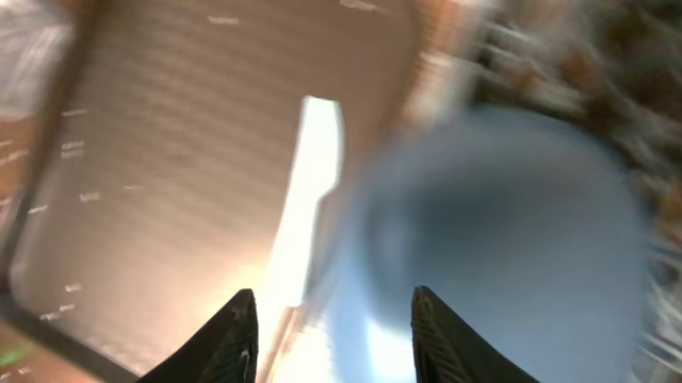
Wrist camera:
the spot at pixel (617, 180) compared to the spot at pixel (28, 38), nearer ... spot at pixel (617, 180)
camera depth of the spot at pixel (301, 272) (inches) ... 11.2
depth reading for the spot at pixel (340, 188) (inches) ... 11.0
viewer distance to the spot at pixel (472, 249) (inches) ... 10.0
